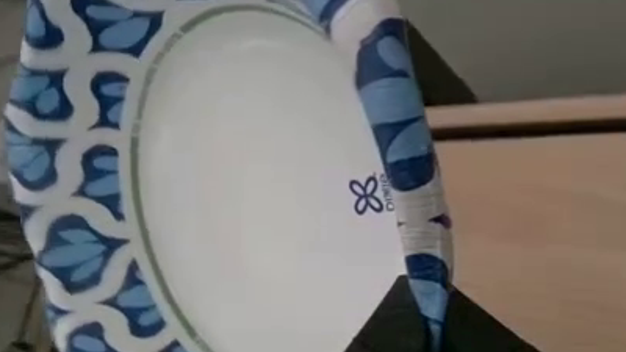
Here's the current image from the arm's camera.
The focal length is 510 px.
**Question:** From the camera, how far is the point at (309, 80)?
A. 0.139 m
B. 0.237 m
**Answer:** A

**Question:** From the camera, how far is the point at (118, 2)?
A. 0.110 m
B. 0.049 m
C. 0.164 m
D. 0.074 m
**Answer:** C

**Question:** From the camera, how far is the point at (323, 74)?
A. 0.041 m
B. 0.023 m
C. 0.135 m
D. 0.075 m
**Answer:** C

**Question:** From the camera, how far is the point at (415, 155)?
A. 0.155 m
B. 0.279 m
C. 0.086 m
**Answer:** C

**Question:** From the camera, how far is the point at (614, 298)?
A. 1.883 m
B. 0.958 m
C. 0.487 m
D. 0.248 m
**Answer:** D

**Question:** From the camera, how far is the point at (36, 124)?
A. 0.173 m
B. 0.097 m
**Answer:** A

